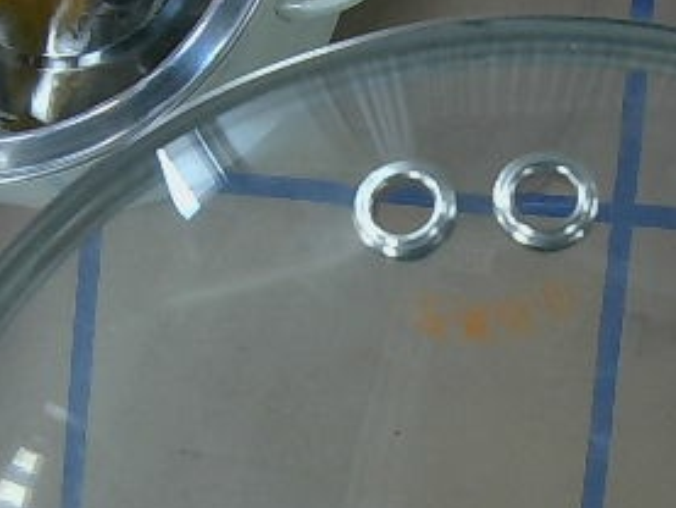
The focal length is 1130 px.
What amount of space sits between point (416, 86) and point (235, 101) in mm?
33

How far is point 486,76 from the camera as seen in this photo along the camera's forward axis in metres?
0.20

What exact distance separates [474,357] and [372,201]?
0.911ft

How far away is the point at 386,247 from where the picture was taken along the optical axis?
0.758 ft

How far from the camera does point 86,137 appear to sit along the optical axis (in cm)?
39.8

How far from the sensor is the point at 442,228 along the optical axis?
23.8 cm

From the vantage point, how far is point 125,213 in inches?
8.41

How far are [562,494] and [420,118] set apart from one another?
0.33 m

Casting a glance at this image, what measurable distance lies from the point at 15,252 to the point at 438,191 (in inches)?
3.19

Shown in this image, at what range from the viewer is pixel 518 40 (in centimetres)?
19.9

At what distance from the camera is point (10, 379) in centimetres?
21.7

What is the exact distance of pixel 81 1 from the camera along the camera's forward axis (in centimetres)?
48.2

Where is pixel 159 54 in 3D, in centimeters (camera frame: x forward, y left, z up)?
(47.1, 7.1, 8.0)

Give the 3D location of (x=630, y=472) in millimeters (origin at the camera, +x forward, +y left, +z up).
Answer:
(497, -132, -99)

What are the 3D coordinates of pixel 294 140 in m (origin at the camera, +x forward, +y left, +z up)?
(0.213, 0.008, 0.021)

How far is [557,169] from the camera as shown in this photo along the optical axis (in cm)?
23.4
